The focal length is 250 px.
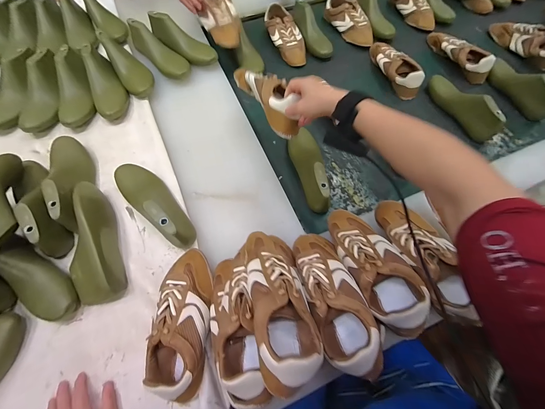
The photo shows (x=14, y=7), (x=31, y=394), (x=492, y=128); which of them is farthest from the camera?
(x=14, y=7)

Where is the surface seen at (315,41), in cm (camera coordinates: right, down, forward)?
(14.5, -54.8, 83.4)

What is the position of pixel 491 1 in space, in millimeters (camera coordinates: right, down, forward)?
(863, -799, 976)

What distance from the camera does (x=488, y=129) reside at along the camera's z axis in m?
0.675

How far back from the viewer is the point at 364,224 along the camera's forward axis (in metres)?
0.495

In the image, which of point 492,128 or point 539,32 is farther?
point 539,32

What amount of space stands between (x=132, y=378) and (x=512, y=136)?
1123mm

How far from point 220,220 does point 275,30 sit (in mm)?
688

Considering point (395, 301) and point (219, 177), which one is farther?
point (219, 177)

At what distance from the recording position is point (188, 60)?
28.39 inches

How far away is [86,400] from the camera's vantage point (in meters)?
0.408

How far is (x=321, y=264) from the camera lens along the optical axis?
425 mm

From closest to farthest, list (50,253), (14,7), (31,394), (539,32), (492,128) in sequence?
(31,394) < (50,253) < (492,128) < (14,7) < (539,32)

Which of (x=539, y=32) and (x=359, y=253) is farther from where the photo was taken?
(x=539, y=32)

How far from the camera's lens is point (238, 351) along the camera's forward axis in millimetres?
384

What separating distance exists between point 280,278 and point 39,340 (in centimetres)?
46.5

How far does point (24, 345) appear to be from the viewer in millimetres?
452

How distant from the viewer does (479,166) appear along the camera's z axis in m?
0.245

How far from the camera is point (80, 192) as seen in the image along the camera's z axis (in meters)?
0.500

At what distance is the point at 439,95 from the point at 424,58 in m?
0.251

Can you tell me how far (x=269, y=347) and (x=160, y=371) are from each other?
246 millimetres

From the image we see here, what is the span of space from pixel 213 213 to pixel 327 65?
26.18 inches

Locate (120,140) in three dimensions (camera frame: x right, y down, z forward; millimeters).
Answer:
(-399, -169, 652)
